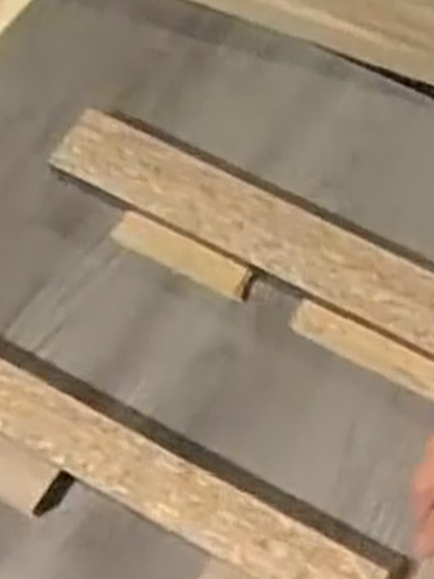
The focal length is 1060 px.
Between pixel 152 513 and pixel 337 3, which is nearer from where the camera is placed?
pixel 152 513

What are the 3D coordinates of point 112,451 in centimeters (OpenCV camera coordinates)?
(-5.9, 9.2, 62.2)

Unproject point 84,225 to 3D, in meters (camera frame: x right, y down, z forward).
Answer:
(-0.087, -0.043, 0.711)

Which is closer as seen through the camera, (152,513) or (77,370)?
(152,513)

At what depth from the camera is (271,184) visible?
2.364ft

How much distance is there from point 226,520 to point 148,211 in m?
0.212

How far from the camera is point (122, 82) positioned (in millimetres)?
769

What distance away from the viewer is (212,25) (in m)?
0.791

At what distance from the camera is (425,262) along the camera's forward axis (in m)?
0.688

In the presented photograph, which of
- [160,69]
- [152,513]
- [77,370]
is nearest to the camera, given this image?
[152,513]

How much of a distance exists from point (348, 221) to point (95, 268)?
0.171 m

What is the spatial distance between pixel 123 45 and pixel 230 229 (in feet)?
0.628

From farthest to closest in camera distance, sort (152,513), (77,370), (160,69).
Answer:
(160,69) > (77,370) > (152,513)

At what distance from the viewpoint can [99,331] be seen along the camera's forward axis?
0.688m

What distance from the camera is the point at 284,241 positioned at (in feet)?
2.236

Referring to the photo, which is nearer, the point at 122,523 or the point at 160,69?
the point at 122,523

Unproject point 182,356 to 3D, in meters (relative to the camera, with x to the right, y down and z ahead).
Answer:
(-0.021, 0.042, 0.675)

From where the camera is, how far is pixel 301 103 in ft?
2.467

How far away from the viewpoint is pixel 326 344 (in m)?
0.667

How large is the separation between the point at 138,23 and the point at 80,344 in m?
0.264

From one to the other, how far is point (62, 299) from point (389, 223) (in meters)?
0.222

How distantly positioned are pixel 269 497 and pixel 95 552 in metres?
0.102

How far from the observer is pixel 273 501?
0.618m
